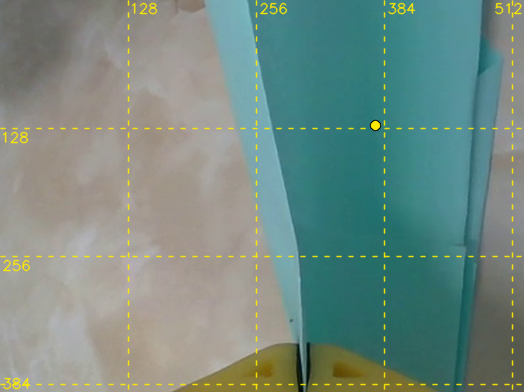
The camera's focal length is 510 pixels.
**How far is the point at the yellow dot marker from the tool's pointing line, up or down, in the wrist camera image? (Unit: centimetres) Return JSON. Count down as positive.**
{"down_cm": -3.4}

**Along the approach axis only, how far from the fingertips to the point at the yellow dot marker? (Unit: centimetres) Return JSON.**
{"answer_cm": 4.0}

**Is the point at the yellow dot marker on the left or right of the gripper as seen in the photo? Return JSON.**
{"answer": "right"}

